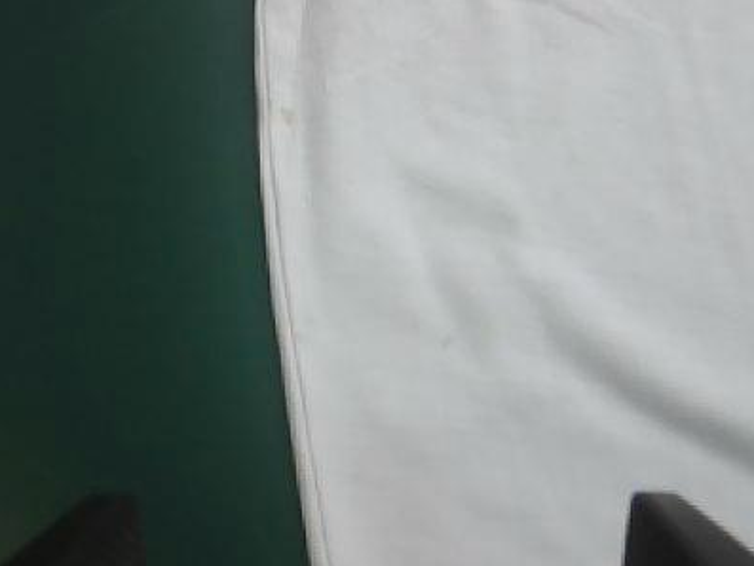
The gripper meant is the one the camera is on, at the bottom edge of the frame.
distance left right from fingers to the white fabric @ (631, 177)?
right 88 mm

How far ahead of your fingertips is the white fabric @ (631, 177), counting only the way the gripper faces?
222 mm

